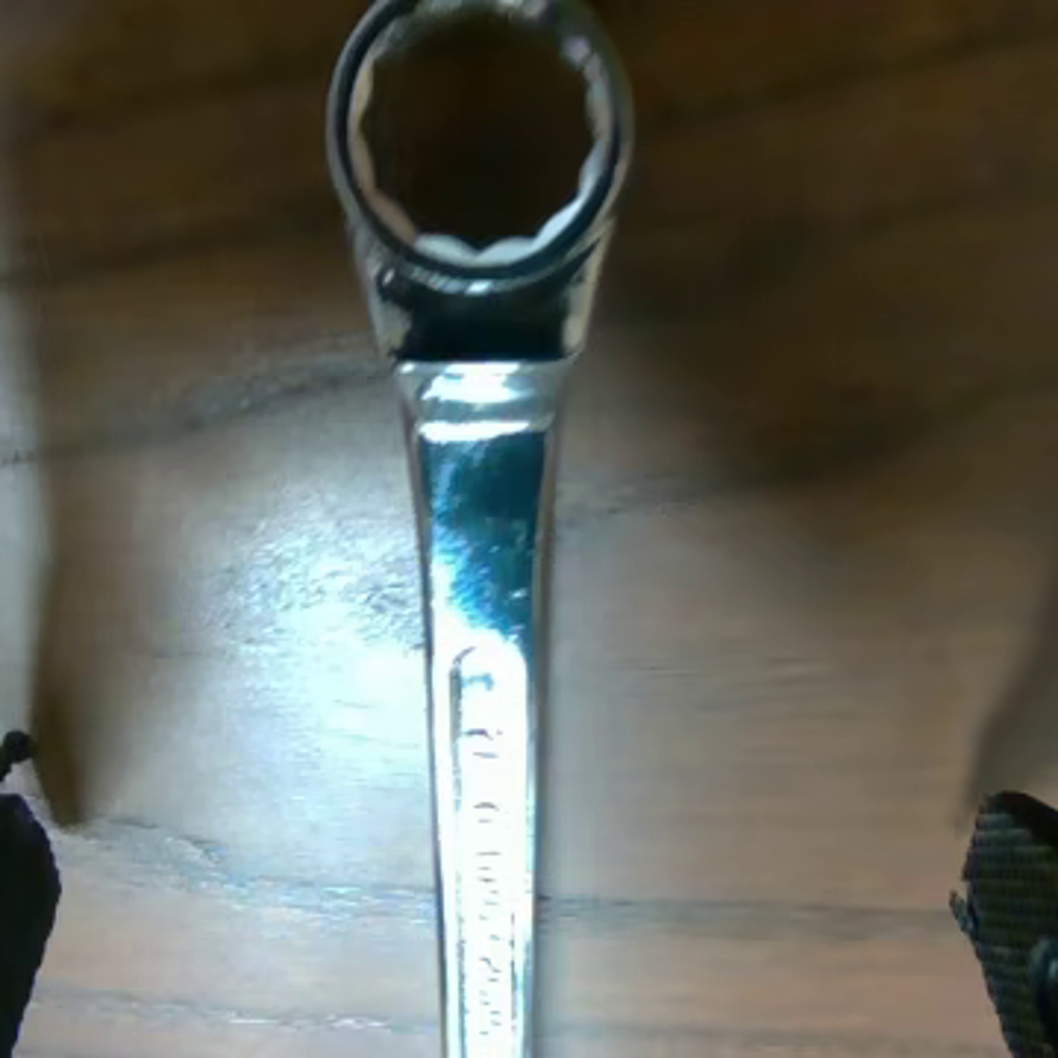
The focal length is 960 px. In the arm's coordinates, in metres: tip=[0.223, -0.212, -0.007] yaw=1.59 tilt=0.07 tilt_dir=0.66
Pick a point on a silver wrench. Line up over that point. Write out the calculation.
Silver wrench: at (480, 307)
Spot straight below the gripper: (497, 874)
Gap right in the picture: about -0.001 m
Gap up in the picture: about 0.058 m
Picture right, in the arm's axes = (cos(yaw), sin(yaw)) = (cos(1.59), sin(1.59)) = (-0.019, 1.000)
Picture up, in the arm's axes = (-sin(yaw), cos(yaw)) = (-1.000, -0.019)
Move = gap right * picture right + gap up * picture up = -0.001 * (-0.019, 1.000) + 0.058 * (-1.000, -0.019) = (-0.058, -0.002) m
New position = tip + move = (0.223, -0.212) + (-0.058, -0.002) = (0.165, -0.214) m
Length of the move = sqrt((-0.058)^2 + (-0.002)^2) = 0.058 m
Already lined up (within 0.02 m)? 0.058 >= 0.02, so no
